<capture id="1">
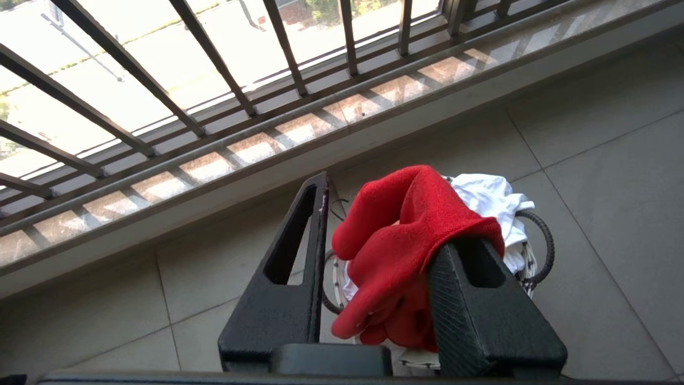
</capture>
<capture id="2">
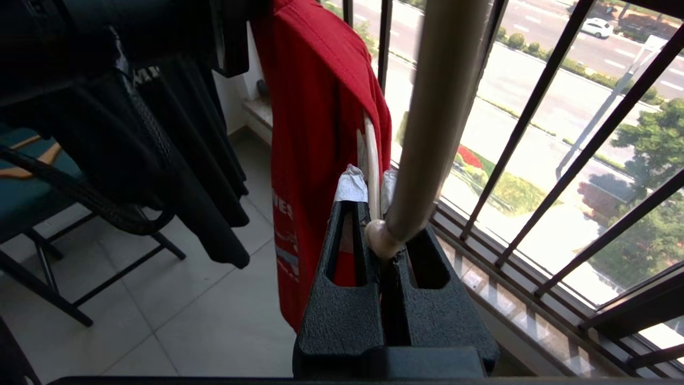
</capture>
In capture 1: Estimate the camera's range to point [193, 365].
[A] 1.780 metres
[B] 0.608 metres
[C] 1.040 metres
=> [C]
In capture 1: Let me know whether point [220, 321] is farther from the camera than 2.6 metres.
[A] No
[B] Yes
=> [A]
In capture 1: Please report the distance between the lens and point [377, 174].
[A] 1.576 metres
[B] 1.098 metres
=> [B]
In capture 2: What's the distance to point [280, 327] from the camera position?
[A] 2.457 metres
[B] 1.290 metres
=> [B]
